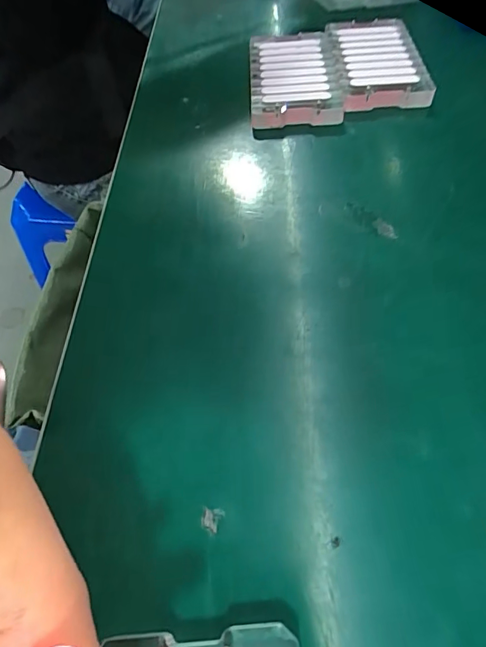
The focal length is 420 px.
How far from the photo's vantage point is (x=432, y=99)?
314 mm

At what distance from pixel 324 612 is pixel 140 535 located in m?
0.073

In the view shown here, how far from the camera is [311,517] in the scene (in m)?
0.165

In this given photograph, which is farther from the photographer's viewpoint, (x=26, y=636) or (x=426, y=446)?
(x=426, y=446)

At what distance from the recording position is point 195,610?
0.151 metres

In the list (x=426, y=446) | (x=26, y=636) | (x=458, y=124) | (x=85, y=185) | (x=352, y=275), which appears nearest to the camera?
(x=26, y=636)

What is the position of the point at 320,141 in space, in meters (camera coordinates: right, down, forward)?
(0.056, -0.132, 0.305)

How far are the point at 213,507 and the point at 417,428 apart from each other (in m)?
0.093

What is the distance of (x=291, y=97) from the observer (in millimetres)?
313

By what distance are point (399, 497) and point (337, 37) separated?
0.379 metres

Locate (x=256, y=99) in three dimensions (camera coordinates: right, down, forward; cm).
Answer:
(1.0, -17.2, 32.1)

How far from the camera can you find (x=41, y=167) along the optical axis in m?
0.666

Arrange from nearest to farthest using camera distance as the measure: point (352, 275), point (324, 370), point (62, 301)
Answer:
point (324, 370)
point (352, 275)
point (62, 301)

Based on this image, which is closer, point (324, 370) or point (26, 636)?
point (26, 636)

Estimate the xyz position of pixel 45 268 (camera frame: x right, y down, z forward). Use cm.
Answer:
(-37.4, -10.4, 79.6)

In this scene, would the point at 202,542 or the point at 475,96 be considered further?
the point at 475,96

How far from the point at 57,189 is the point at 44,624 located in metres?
0.663

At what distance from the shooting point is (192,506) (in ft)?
0.559

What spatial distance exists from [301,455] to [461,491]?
0.210 ft

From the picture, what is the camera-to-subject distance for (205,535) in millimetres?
164

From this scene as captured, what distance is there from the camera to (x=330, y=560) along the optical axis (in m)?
0.157

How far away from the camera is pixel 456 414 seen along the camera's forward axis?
0.184m

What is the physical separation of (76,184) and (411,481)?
0.641 m
